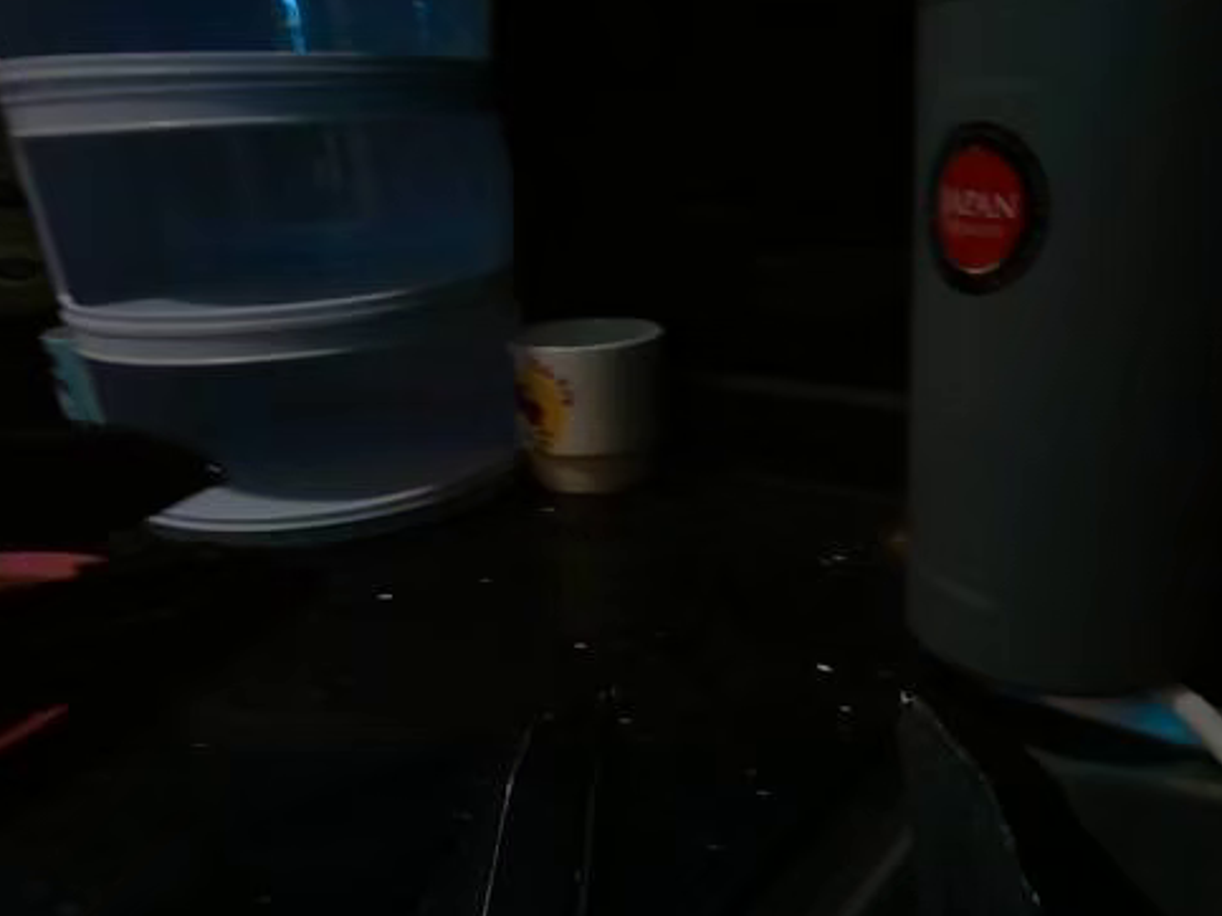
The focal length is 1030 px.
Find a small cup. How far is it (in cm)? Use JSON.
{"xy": [588, 373], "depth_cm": 51.6}
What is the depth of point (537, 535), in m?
0.500
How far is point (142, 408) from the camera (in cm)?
51.0
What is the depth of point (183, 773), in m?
0.324
